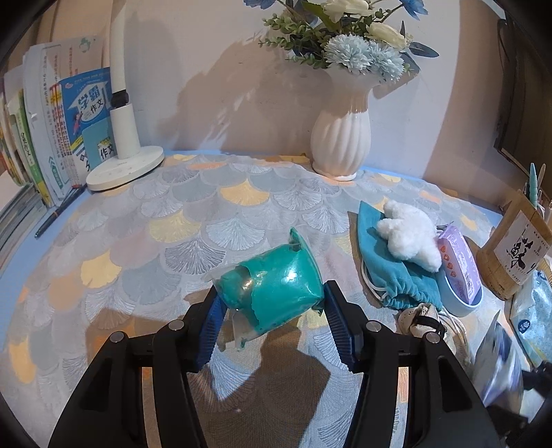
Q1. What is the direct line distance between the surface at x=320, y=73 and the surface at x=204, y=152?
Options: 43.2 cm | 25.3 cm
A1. 25.3 cm

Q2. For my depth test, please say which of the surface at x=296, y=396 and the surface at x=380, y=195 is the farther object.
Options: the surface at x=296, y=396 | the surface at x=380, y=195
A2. the surface at x=380, y=195

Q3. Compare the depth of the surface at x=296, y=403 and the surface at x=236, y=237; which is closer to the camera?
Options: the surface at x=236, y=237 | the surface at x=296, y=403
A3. the surface at x=296, y=403

